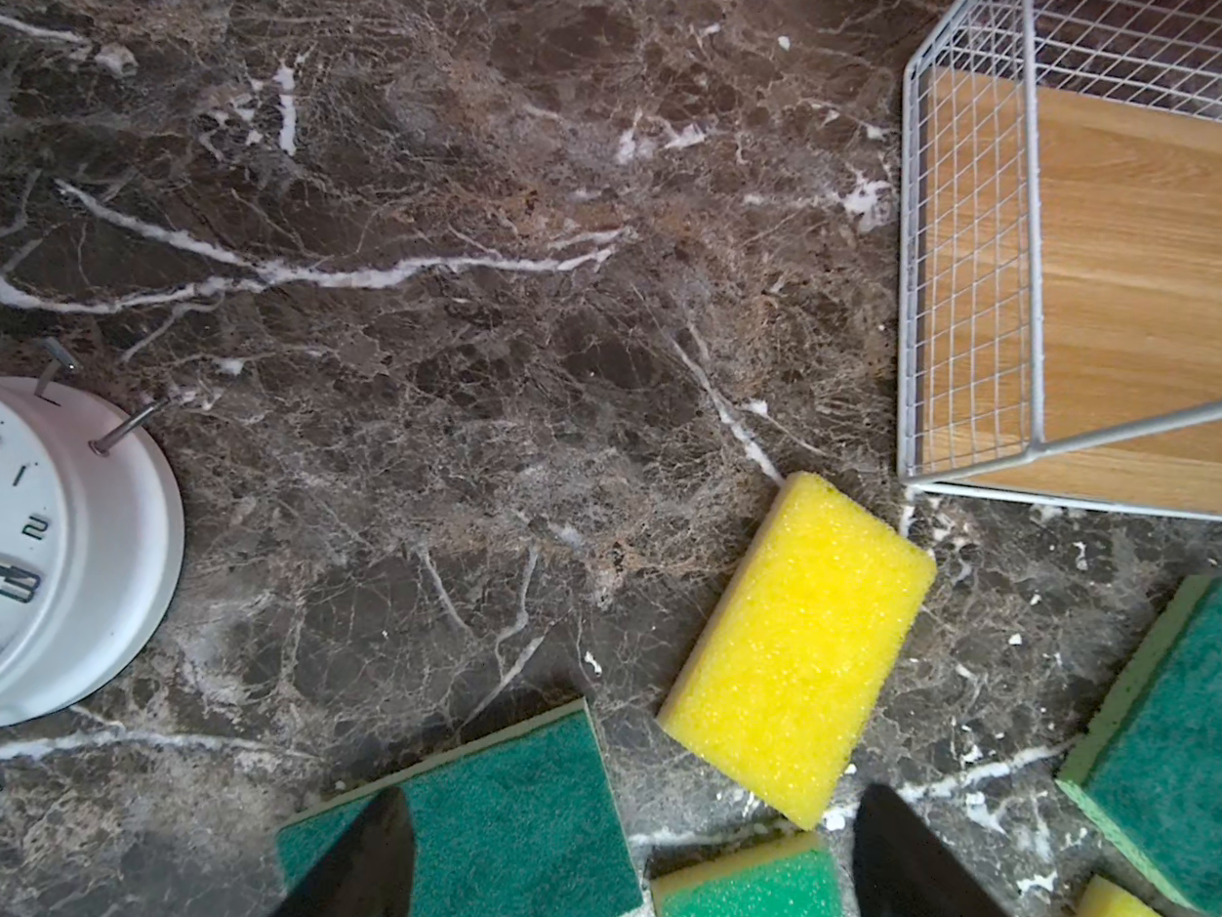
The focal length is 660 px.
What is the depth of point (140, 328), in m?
0.266
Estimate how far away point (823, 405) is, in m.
0.302
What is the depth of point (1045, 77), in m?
0.342
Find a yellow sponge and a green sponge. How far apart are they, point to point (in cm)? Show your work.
Yellow sponge: at (767, 707), depth ≈ 25.8 cm
Green sponge: at (520, 866), depth ≈ 23.8 cm
Gap across the image ≈ 10.4 cm
Depth gap = 25.8 - 23.8 = 2.0 cm
Total distance = √(gap across the image² + depth gap²) = √(10.4² + 2.0²) = 10.6 cm
